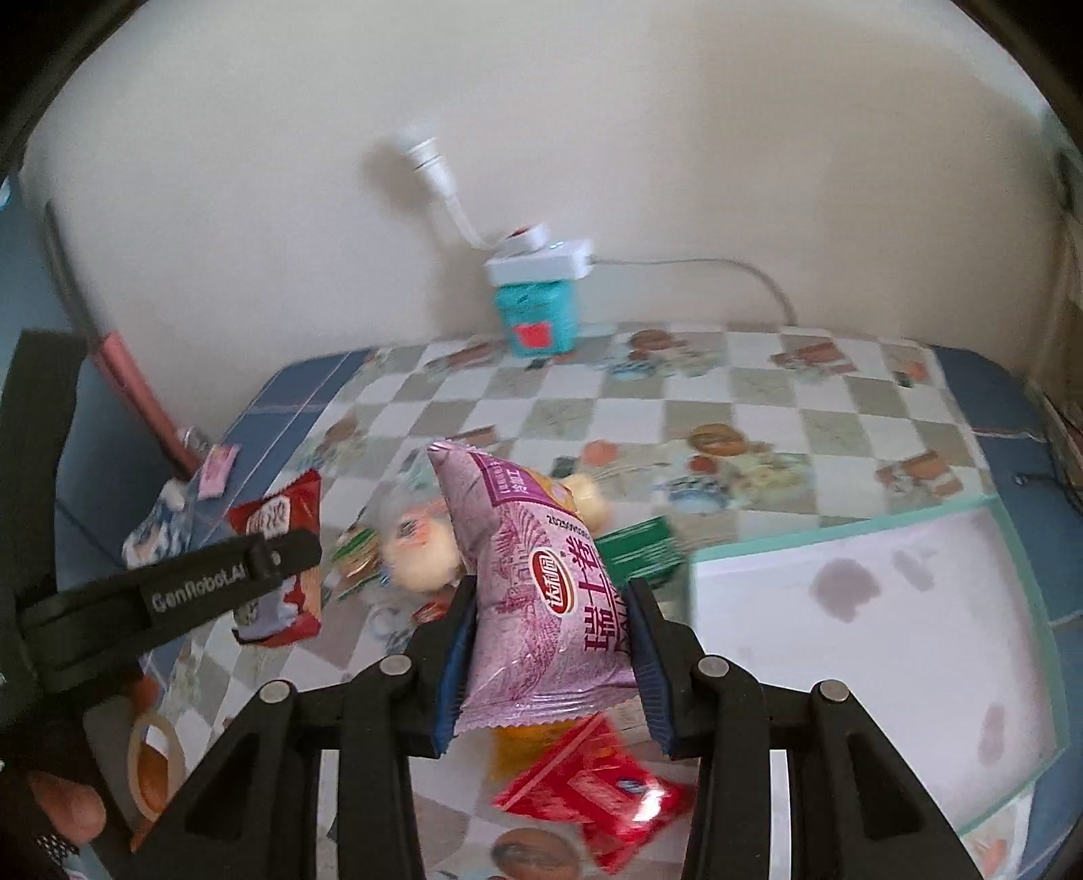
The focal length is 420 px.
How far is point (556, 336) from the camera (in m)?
0.457
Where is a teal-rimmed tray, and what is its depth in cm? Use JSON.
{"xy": [847, 535], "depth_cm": 22.7}
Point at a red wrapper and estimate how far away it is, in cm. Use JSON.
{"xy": [595, 798], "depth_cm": 15.2}
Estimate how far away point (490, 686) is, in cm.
8.4
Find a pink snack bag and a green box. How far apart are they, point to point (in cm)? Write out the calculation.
Pink snack bag: at (542, 581), depth ≈ 9.9 cm
Green box: at (639, 552), depth ≈ 25.9 cm
Gap in the image plane ≈ 6.4 cm
Depth gap = 25.9 - 9.9 = 16.0 cm
Total distance = √(gap in the image plane² + depth gap²) = √(6.4² + 16.0²) = 17.2 cm
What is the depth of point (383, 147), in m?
0.366
